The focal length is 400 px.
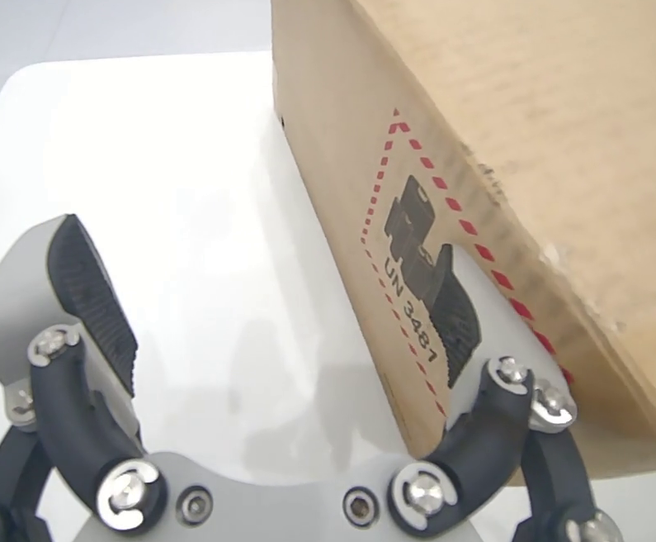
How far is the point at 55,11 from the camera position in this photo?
138.3cm

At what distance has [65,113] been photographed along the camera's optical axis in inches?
12.51

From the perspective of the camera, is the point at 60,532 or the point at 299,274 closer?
the point at 60,532

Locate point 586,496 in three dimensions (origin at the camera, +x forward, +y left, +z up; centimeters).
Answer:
(8.0, -4.8, -4.2)

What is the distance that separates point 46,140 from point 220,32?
1.366 meters

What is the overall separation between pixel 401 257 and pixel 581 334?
8.0 centimetres

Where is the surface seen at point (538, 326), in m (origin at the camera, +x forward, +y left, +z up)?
(0.102, -0.050, -0.013)

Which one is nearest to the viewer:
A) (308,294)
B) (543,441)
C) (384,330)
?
(543,441)

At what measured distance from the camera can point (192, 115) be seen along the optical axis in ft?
1.082

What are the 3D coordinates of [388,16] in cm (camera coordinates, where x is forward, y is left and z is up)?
(11.9, -2.0, 8.0)

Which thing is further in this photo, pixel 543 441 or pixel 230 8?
pixel 230 8

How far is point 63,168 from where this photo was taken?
291 mm

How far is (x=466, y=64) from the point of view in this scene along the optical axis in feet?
0.369

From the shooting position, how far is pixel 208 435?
218 mm

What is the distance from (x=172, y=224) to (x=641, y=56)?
0.264m

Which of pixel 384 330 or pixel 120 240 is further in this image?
pixel 120 240

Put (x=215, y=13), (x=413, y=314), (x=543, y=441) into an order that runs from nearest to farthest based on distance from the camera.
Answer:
(x=543, y=441) < (x=413, y=314) < (x=215, y=13)

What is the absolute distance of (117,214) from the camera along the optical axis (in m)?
0.277

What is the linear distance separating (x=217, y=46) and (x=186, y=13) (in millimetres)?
283

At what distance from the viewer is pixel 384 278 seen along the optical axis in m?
0.193

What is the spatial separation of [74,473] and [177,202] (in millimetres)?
250

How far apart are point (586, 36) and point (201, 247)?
0.234 metres

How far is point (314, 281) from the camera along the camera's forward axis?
0.268m
